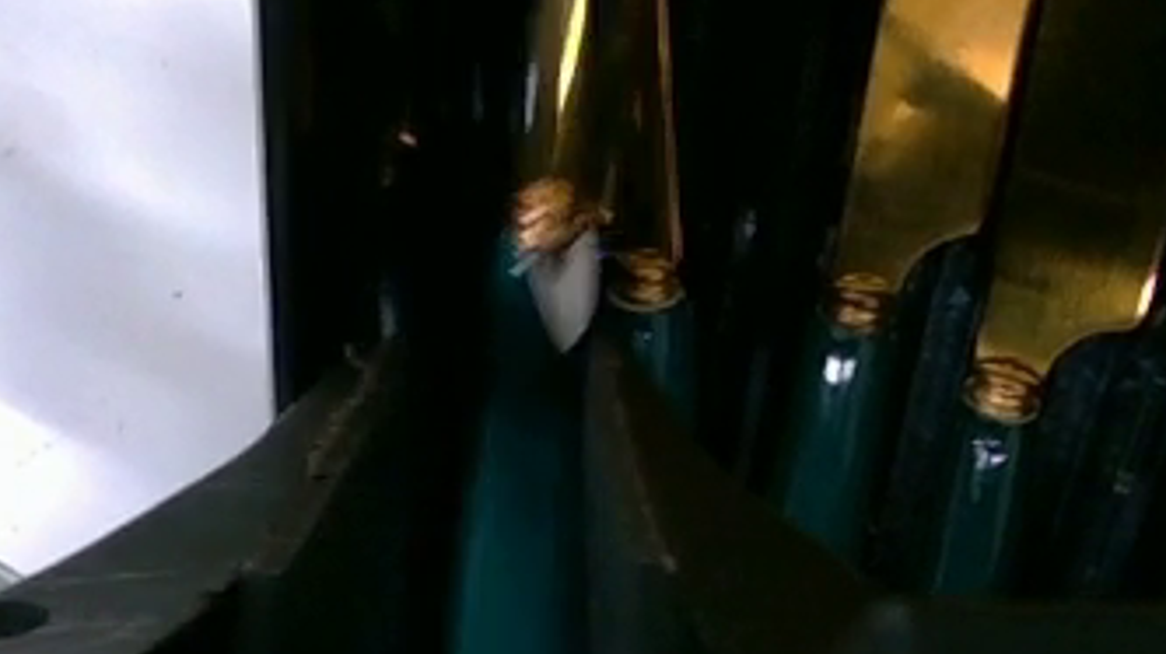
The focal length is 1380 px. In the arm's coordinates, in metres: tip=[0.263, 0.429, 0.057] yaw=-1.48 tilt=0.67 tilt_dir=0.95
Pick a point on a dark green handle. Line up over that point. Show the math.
Dark green handle: pixel (842, 386)
Where the gripper would land: (537, 333)
Error right in the image ≈ 0.031 m
Error up in the image ≈ -0.007 m
Image right, in the arm's axes = (cos(yaw), sin(yaw)) = (cos(-1.48), sin(-1.48)) = (0.091, -0.996)
Image up, in the arm's axes = (-sin(yaw), cos(yaw)) = (0.996, 0.091)
Move = error right × image right + error up × image up = 0.031 × (0.091, -0.996) + (-0.007) × (0.996, 0.091) = (-0.004, -0.032) m
Goal = tip + move = (0.263, 0.429) + (-0.004, -0.032) = (0.259, 0.397) m
Length of the move = √((-0.004)² + (-0.032)²) = 0.032 m
Lined up already (within 0.02 m)? 0.032 ≥ 0.02, so no
